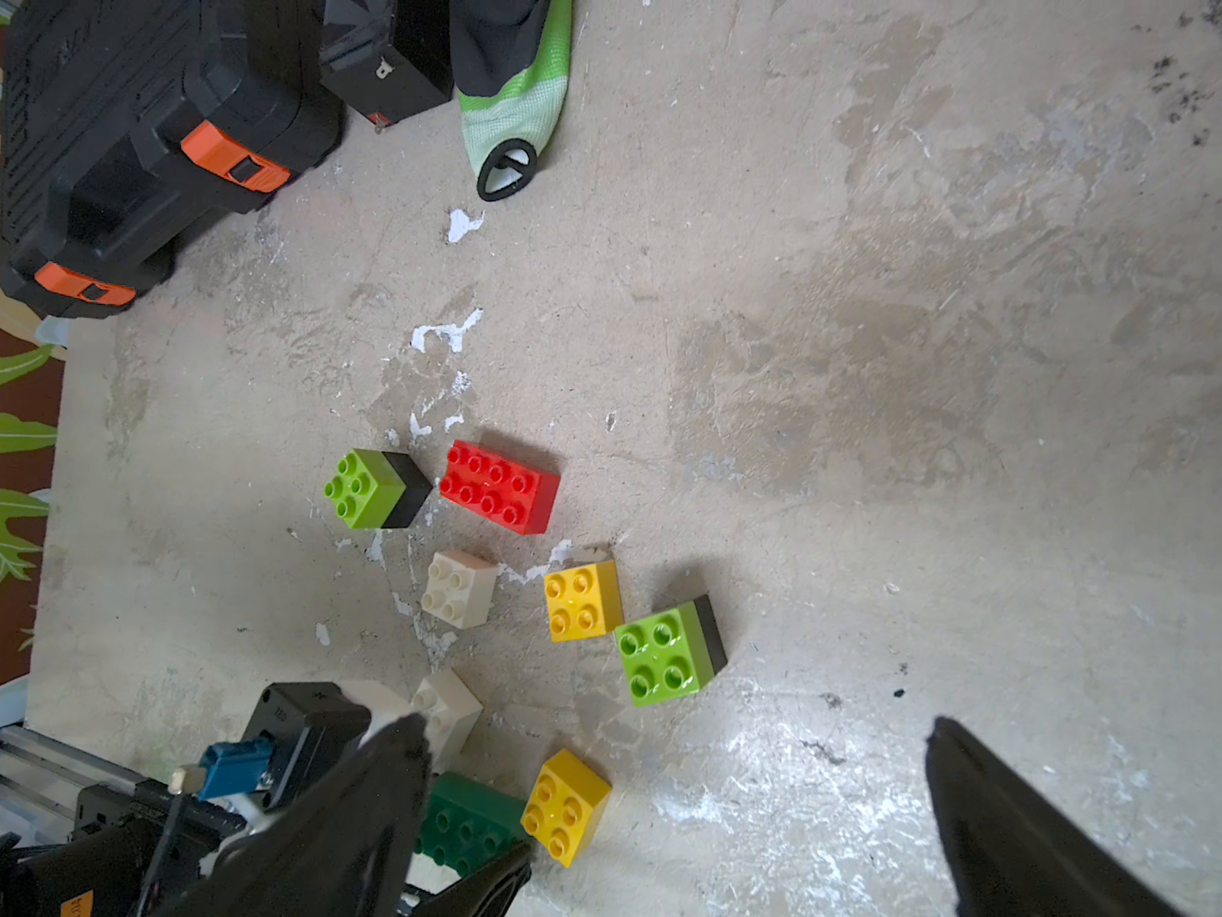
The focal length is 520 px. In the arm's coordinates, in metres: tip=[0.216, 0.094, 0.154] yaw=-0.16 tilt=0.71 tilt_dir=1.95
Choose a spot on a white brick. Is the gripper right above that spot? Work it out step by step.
White brick: at (458, 578)
Going straight down, the gripper lands at: (804, 622)
Error right in the picture ≈ -0.179 m
Error up in the picture ≈ 0.013 m
Picture right, in the arm's axes = (cos(yaw), sin(yaw)) = (cos(-0.16), sin(-0.16)) = (0.987, -0.159)
Picture up, in the arm's axes = (-sin(yaw), cos(yaw)) = (0.159, 0.987)
Move = error right × picture right + error up × picture up = -0.179 × (0.987, -0.159) + 0.013 × (0.159, 0.987) = (-0.175, 0.041) m
New position = tip + move = (0.216, 0.094) + (-0.175, 0.041) = (0.041, 0.135) m
Distance to move = √((-0.175)² + 0.041²) = 0.180 m
Lined up (within 0.02 m)? 0.180 ≥ 0.02, so no
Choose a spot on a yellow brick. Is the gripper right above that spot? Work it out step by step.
Yellow brick: at (570, 794)
Going straight down, the gripper lands at: (804, 622)
Error right in the picture ≈ -0.108 m
Error up in the picture ≈ -0.079 m
Picture right, in the arm's axes = (cos(yaw), sin(yaw)) = (cos(-0.16), sin(-0.16)) = (0.987, -0.159)
Picture up, in the arm's axes = (-sin(yaw), cos(yaw)) = (0.159, 0.987)
Move = error right × picture right + error up × picture up = -0.108 × (0.987, -0.159) + (-0.079) × (0.159, 0.987) = (-0.119, -0.061) m
New position = tip + move = (0.216, 0.094) + (-0.119, -0.061) = (0.097, 0.033) m
Distance to move = √((-0.119)² + (-0.061)²) = 0.134 m
Lined up (within 0.02 m)? 0.134 ≥ 0.02, so no
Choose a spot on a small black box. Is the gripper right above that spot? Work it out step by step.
Small black box: at (387, 40)
Going straight down, the gripper lands at: (804, 622)
Error right in the picture ≈ -0.221 m
Error up in the picture ≈ 0.304 m
Picture right, in the arm's axes = (cos(yaw), sin(yaw)) = (cos(-0.16), sin(-0.16)) = (0.987, -0.159)
Picture up, in the arm's axes = (-sin(yaw), cos(yaw)) = (0.159, 0.987)
Move = error right × picture right + error up × picture up = -0.221 × (0.987, -0.159) + 0.304 × (0.159, 0.987) = (-0.170, 0.335) m
New position = tip + move = (0.216, 0.094) + (-0.170, 0.335) = (0.046, 0.429) m
Distance to move = √((-0.170)² + 0.335²) = 0.376 m
Lined up (within 0.02 m)? 0.376 ≥ 0.02, so no
